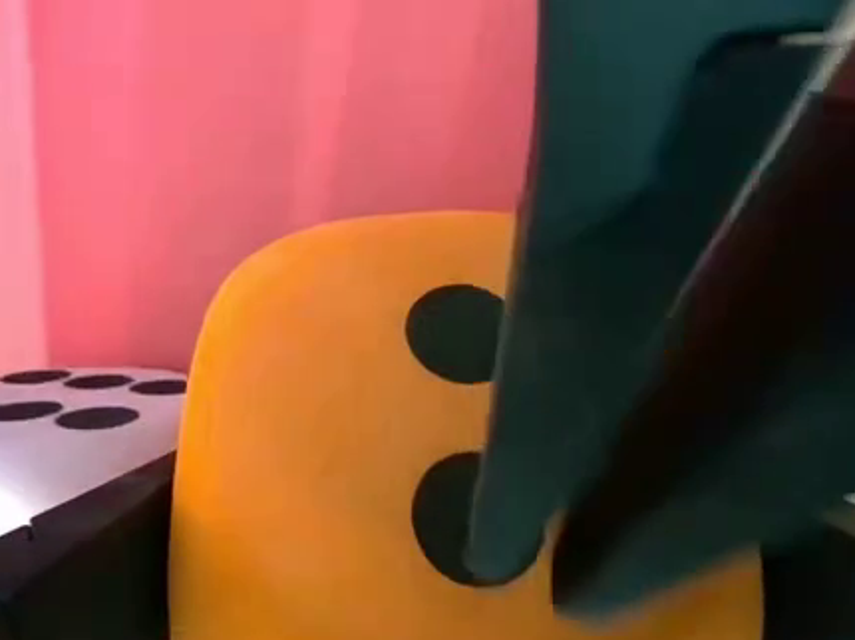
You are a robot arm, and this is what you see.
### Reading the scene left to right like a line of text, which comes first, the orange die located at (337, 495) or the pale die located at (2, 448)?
the pale die

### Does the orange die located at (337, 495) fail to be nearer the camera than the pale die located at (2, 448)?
no

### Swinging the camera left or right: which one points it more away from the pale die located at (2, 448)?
right

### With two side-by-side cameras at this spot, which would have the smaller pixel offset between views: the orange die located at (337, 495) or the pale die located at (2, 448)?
the pale die

